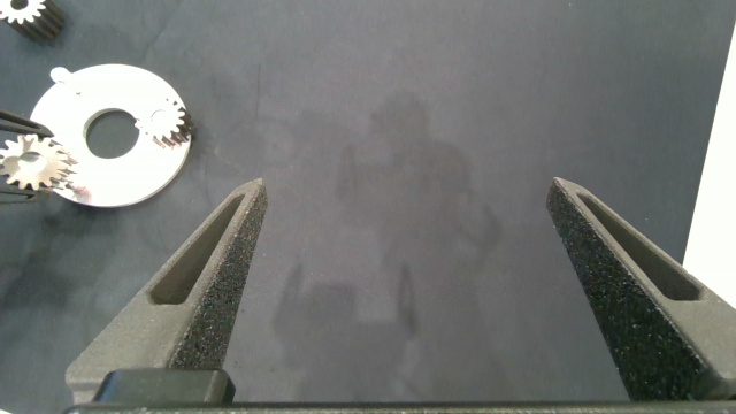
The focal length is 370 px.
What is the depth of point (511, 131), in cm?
40.1
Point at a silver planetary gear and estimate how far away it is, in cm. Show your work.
Pixel: (165, 127)
Endpoints: (151, 139), (187, 112)
Size in the image = sqrt((187 - 151)**2 + (139 - 112)**2) = 45 px
True size ~ 3.9 cm
Distance = focal length * true size / size in the image = 370 * 3.9 / 45 = 32.1 cm
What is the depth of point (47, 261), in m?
0.328
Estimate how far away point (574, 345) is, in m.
0.368
